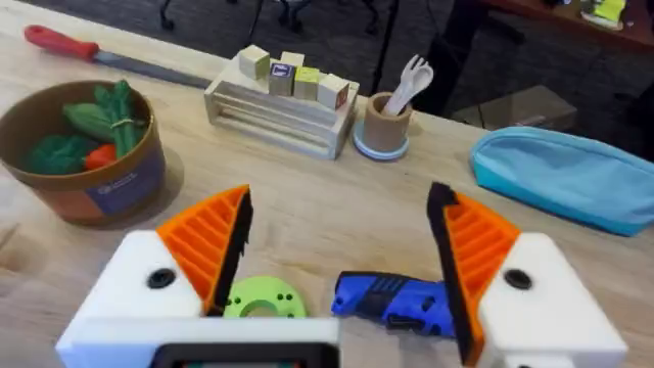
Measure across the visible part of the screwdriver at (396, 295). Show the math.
Physical size ≈ 5.0 cm
Opposite edges: (392, 328), (400, 275)
Size in pixels = √((400 - 392)² + (328 - 275)²) = 54 px
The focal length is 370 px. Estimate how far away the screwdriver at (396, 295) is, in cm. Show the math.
Distance = focal length · physical size / size in pixels = 370 · 5.0 / 54 = 34.3 cm
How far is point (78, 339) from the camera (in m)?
0.10
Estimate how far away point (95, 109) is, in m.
0.40
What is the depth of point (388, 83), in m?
2.08
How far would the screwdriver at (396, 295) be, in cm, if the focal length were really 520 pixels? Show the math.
Distance = focal length · physical size / size in pixels = 520 · 5.0 / 54 = 48.1 cm
